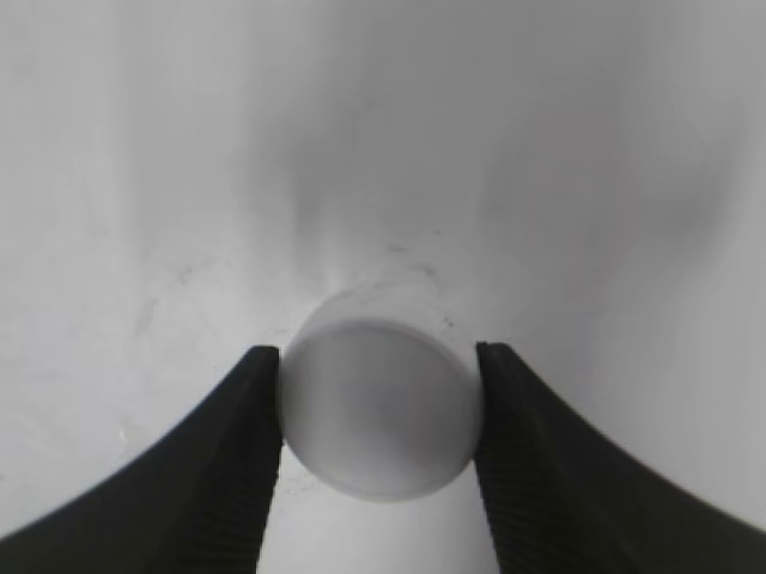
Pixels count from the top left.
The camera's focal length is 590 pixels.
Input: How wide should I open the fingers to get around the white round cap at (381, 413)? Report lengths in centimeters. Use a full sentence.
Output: To fit around the white round cap at (381, 413), the fingers should spread 3.7 centimeters.
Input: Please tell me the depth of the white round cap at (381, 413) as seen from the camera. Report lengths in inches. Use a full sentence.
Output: The camera is separated from the white round cap at (381, 413) by 4.1 inches.
